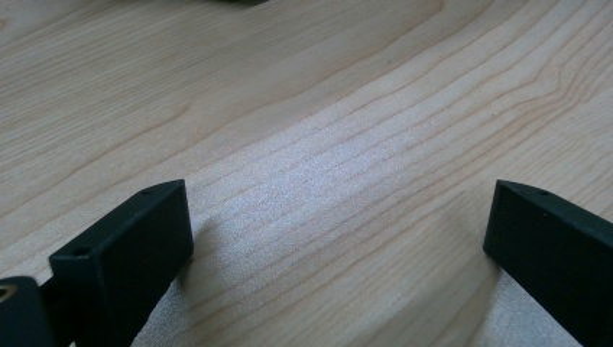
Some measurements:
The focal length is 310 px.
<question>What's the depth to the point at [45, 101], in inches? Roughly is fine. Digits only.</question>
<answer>6</answer>
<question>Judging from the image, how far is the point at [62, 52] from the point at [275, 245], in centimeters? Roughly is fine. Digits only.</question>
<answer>14</answer>
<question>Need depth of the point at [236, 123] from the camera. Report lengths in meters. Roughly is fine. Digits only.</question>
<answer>0.14</answer>
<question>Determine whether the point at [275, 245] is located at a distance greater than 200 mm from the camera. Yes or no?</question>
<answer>No.</answer>
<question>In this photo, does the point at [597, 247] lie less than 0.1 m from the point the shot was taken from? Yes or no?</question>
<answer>Yes.</answer>
